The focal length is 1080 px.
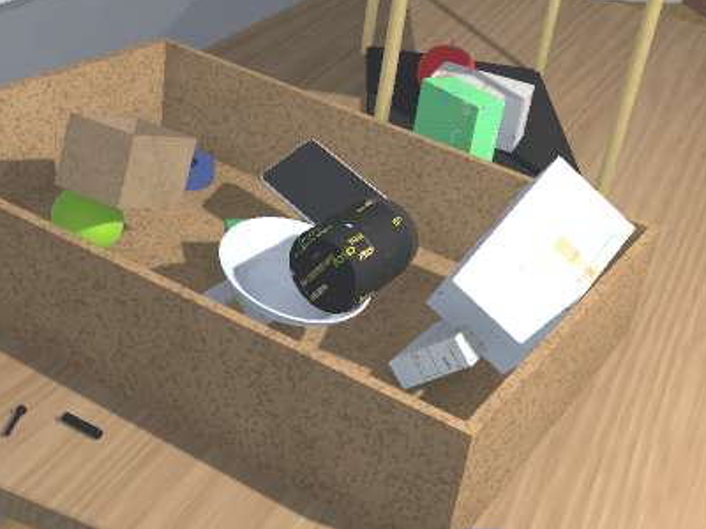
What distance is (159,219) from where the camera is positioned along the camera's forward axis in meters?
1.124

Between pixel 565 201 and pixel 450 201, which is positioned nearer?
pixel 565 201

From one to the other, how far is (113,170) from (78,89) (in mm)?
224

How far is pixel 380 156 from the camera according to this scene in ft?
3.721

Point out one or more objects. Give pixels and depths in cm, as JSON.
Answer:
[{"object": "jar", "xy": [353, 254], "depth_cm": 85.2}, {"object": "box", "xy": [532, 265], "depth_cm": 88.5}]

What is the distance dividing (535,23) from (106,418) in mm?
1304

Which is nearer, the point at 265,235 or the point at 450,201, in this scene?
the point at 265,235

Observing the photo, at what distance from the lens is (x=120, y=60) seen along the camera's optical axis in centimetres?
118.3

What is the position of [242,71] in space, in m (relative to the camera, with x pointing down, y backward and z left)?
(-0.209, -1.191, 0.119)

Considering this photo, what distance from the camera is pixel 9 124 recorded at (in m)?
1.081

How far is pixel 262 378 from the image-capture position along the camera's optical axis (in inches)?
30.81

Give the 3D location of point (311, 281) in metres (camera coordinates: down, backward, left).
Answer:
(0.014, -0.880, 0.033)

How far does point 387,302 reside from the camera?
104.6 centimetres

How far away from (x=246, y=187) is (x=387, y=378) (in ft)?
1.182

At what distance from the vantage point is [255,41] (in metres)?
1.628

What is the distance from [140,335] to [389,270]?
205mm

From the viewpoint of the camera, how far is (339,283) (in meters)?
0.865
